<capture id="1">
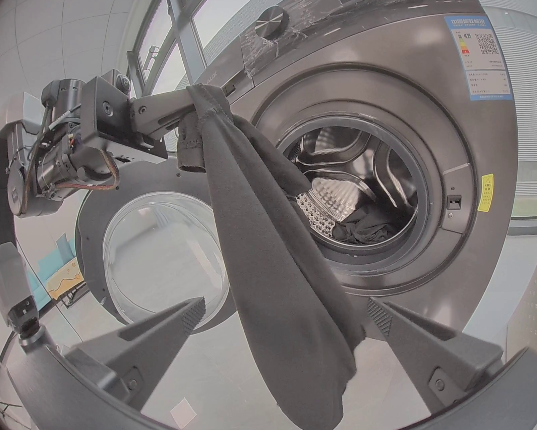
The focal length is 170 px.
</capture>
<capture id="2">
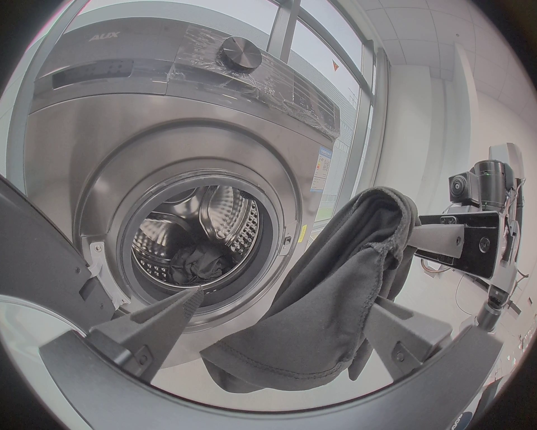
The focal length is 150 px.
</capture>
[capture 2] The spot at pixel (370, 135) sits 161 cm from the camera.
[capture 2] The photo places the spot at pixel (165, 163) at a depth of 15 cm.
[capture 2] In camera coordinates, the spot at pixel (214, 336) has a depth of 35 cm.
